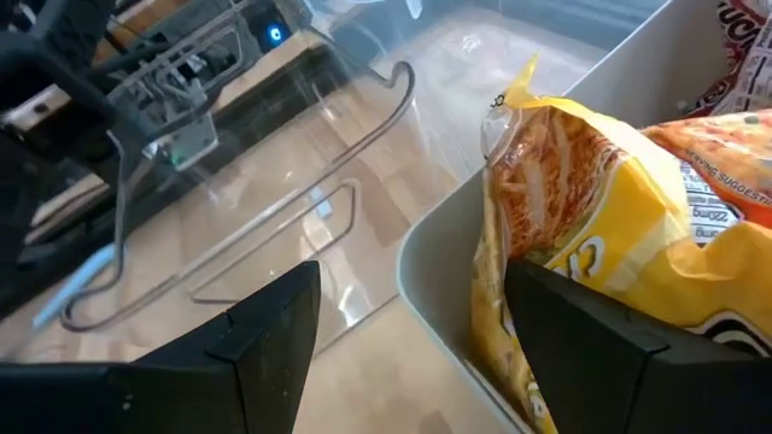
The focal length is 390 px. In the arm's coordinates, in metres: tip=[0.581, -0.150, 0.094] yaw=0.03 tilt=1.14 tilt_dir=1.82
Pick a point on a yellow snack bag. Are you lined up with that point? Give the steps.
Yellow snack bag: pixel (567, 194)
Going straight down, the gripper lands at: (501, 385)
Error right in the image ≈ 0.041 m
Error up in the image ≈ 0.007 m
Image right, in the arm's axes = (cos(yaw), sin(yaw)) = (cos(0.03), sin(0.03)) = (1.000, 0.030)
Image up, in the arm's axes = (-sin(yaw), cos(yaw)) = (-0.030, 1.000)
Move = error right × image right + error up × image up = 0.041 × (1.000, 0.030) + 0.007 × (-0.030, 1.000) = (0.041, 0.008) m
Target = tip + move = (0.581, -0.150) + (0.041, 0.008) = (0.622, -0.142) m
Length of the move = √(0.041² + 0.008²) = 0.042 m
Lined up (within 0.02 m)? 0.042 ≥ 0.02, so no
